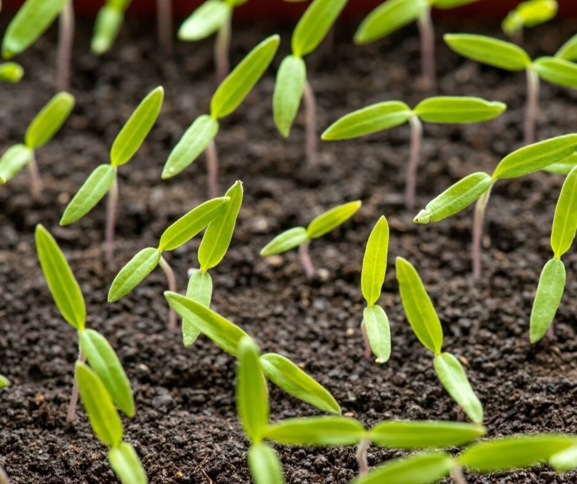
What does the narrow green leaf seen at 424,433 measure lengthwise? Round it. Tell me briefly. -> Somewhere around 2 centimetres.
